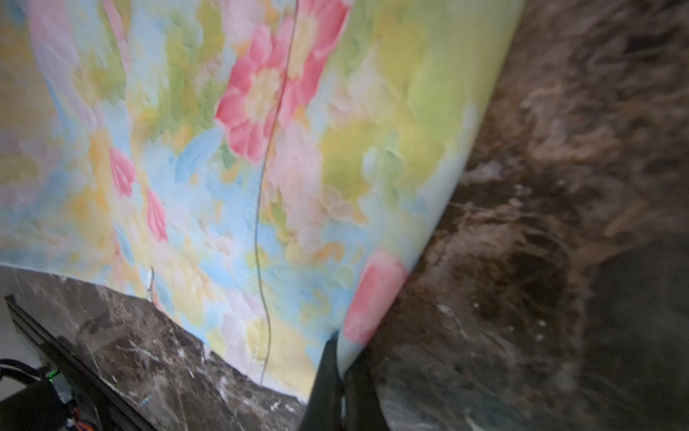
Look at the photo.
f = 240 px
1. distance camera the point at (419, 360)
Close to 8.5 cm.
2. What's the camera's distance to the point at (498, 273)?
That's 6.9 cm.
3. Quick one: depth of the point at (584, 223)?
Its depth is about 5.8 cm.
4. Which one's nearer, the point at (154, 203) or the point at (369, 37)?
I'd say the point at (369, 37).
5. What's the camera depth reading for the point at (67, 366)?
30.5 cm from the camera.
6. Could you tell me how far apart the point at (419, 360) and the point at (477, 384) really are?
Just about 1.8 cm.
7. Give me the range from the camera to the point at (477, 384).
The camera is 7.8 cm from the point at (477, 384).
